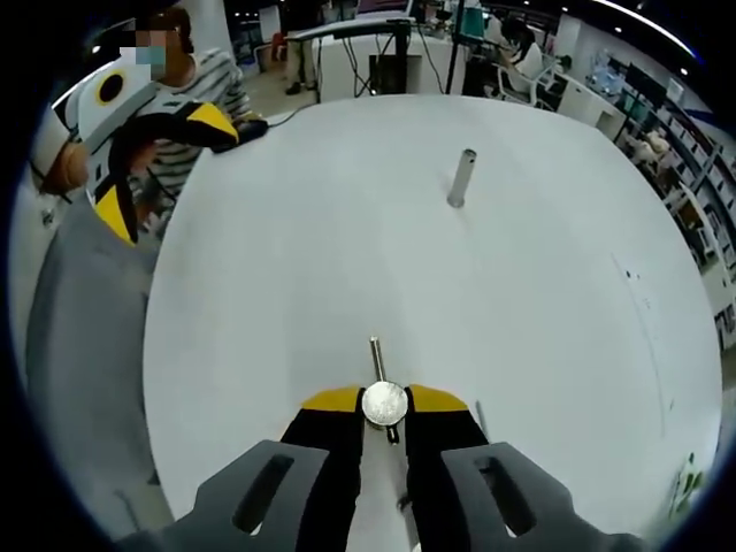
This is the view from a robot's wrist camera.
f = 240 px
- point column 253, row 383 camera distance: 6.0 inches
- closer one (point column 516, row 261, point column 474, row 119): point column 516, row 261
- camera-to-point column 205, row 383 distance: 5.8 inches
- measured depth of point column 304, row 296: 7.3 inches
